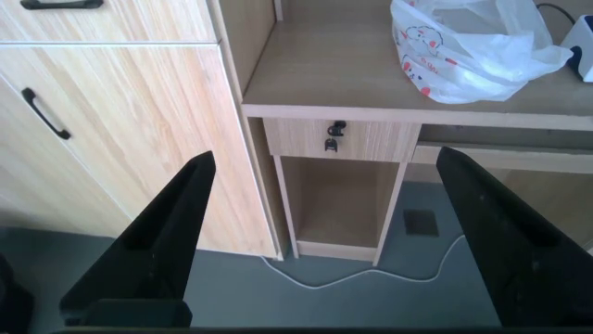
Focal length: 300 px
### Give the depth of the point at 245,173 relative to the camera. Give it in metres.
0.634 m.

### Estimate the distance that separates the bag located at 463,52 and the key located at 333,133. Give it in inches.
8.6 in.

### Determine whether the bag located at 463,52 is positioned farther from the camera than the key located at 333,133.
No.

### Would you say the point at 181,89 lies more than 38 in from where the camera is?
No.

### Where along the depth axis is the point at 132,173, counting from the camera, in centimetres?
68.5 cm.

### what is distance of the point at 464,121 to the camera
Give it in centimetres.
47.0 cm.

